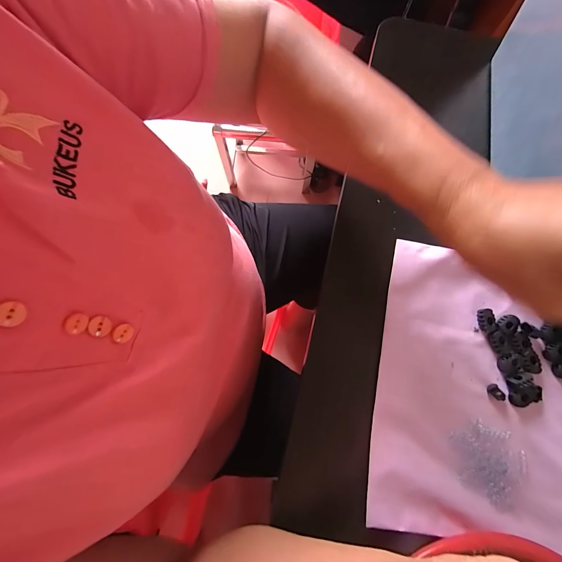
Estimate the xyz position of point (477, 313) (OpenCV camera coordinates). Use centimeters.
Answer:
(19.9, 3.2, 29.3)

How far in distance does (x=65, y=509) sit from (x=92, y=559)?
10.2cm

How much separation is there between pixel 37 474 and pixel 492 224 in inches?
10.31

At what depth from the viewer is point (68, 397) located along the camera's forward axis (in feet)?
0.542

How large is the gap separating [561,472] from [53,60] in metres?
0.480

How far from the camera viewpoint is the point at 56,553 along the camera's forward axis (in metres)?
0.165

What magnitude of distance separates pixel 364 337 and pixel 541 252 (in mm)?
186

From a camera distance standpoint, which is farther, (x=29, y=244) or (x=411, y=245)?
(x=411, y=245)

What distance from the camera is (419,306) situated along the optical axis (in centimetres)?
29.4

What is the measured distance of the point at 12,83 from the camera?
13.2 cm

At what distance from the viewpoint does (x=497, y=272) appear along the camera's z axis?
157mm

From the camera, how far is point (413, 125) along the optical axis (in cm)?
19.3

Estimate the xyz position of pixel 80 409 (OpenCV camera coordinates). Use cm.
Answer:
(-11.1, 7.1, 16.7)

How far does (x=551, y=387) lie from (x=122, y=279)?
38.4 centimetres

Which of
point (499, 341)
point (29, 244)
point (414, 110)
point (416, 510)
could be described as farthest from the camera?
point (499, 341)

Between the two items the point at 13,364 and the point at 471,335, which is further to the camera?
the point at 471,335

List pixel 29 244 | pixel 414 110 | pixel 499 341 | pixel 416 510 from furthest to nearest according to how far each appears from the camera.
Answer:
1. pixel 499 341
2. pixel 416 510
3. pixel 414 110
4. pixel 29 244

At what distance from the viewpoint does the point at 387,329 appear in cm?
28.8

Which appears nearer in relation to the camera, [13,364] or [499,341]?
[13,364]

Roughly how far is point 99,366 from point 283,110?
235 mm

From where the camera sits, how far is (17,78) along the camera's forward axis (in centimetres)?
13.3

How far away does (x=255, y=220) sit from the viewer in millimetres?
495

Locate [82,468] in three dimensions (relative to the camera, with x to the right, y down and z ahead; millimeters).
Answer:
(-106, 99, 161)
